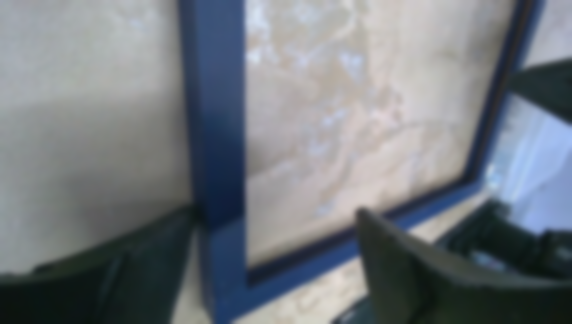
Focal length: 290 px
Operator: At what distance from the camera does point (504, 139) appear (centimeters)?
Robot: 39.3 cm
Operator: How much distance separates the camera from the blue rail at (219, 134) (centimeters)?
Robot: 13.4 cm
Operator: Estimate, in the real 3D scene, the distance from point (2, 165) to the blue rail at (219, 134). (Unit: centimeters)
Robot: 7.6 cm
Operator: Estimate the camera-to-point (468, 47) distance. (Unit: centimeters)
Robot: 25.4 cm
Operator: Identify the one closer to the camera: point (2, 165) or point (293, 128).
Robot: point (2, 165)
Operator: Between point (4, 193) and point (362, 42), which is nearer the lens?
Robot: point (4, 193)
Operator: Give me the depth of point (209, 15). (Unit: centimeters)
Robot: 11.5 cm
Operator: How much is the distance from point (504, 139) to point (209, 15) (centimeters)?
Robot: 43.4 cm
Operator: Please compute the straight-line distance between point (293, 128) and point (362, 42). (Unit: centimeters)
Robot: 7.0 cm
